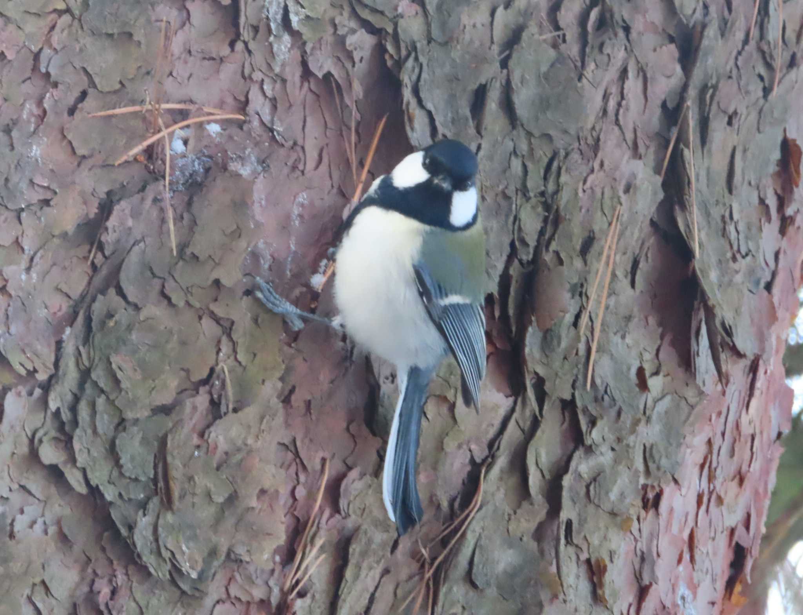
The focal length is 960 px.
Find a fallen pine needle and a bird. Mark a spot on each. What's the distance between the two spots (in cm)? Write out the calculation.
Fallen pine needle: pixel (603, 303), depth: about 32.5 cm
Bird: pixel (413, 296), depth: about 32.8 cm
Offset across the image: about 6.5 cm
Depth offset = 32.8 - 32.5 = 0.3 cm
Total distance = sqrt(offset across the image^2 + depth offset^2) = sqrt(6.5^2 + 0.3^2) = 6.5 cm
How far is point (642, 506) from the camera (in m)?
0.322
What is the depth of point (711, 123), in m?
0.338
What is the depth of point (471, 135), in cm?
32.2
